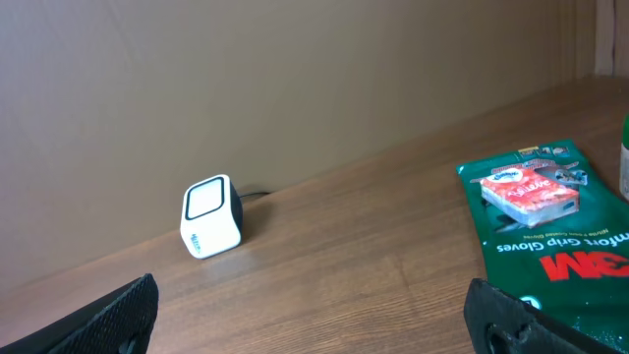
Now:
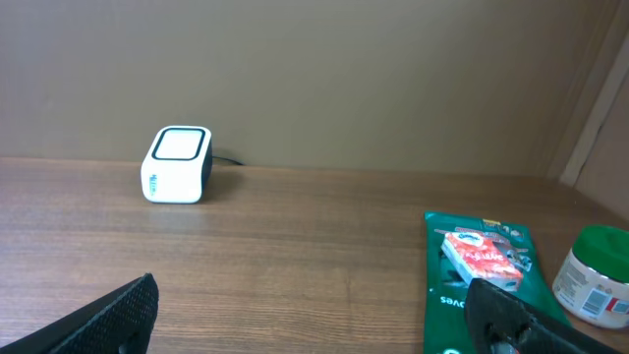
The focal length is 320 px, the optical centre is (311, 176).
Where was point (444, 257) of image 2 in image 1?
[489, 204]
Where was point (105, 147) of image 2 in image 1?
[149, 225]
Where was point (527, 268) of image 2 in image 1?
[584, 182]
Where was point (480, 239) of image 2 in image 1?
[518, 172]
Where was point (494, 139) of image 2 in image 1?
[502, 64]
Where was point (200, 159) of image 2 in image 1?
[227, 204]
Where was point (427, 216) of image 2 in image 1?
[459, 171]
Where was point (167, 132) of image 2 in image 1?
[191, 192]
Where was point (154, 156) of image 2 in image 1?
[188, 218]
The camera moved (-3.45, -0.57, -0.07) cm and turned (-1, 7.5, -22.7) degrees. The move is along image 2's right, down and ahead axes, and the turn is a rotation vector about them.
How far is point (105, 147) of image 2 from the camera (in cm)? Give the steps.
Match in image 1: (149, 225)
Lens distortion: small
Corrected for the turn = (149, 225) rotated by (1, -7.5, 22.7) degrees = (87, 143)
Disparity in x = 87 - 105 = -18 px
Pixels from centre = 87 - 311 = -224 px
Depth = (focal length × move right - pixels from centre × move ahead) / disparity = (320 × (-3.45) - (-224) × (-0.07)) / (-18) = (-1104 - 15.68) / (-18) = -1119.68 / (-18) = 62.2 cm
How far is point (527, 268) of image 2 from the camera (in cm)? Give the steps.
Match in image 1: (584, 182)
Lens distortion: small
Corrected for the turn = (584, 182) rotated by (1, -7.5, 22.7) degrees = (499, 264)
Disparity in x = 499 - 527 = -28 px
Pixels from centre = 499 - 311 = 188 px
Depth = (focal length × move right - pixels from centre × move ahead) / disparity = (320 × (-3.45) - 188 × (-0.07)) / (-28) = (-1104 - (-13.16)) / (-28) = -1090.84 / (-28) = 39.0 cm
